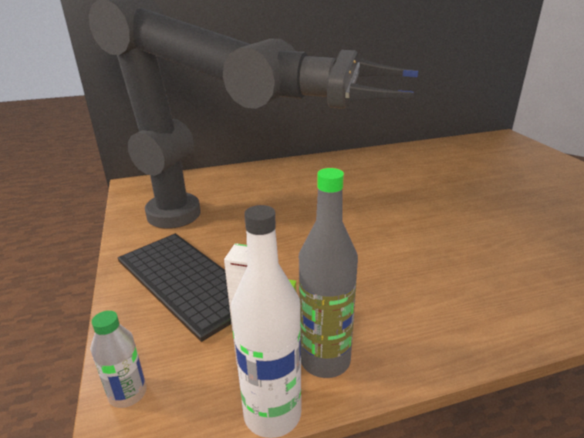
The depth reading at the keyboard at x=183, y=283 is 78.8 cm.
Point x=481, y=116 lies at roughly 147.1 cm from the camera.
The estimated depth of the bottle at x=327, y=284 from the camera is 53.7 cm.
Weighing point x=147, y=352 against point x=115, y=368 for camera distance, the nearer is point x=115, y=368.
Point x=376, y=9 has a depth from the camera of 120.1 cm.
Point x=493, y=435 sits 122.0 cm from the camera.
